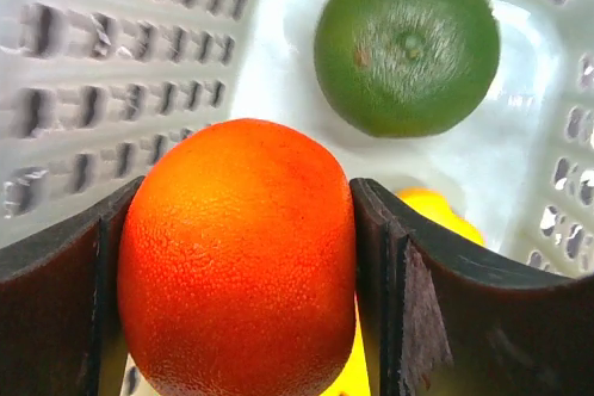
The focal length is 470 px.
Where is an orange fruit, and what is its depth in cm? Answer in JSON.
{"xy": [242, 266], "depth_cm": 9.4}
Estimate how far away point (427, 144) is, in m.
0.234
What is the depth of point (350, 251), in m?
0.085
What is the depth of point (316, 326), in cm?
6.2
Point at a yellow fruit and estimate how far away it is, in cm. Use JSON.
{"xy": [443, 206], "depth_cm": 19.9}
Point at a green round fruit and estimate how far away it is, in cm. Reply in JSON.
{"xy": [407, 45], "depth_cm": 17.6}
